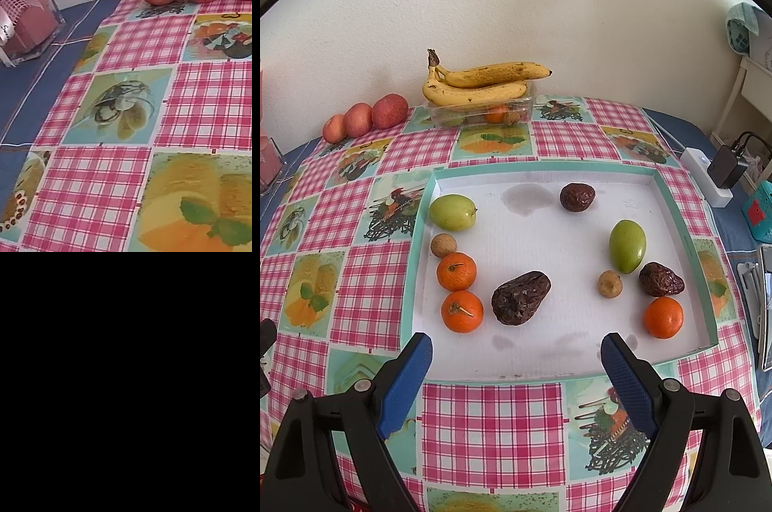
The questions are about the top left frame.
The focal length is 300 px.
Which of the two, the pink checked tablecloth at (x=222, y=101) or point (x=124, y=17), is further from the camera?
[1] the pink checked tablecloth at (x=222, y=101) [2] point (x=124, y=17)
[2] point (x=124, y=17)
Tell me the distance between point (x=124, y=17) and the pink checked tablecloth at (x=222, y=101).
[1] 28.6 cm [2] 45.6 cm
[1] 28.6 cm
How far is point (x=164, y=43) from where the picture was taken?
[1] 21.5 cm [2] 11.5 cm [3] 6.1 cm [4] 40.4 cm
[4] 40.4 cm
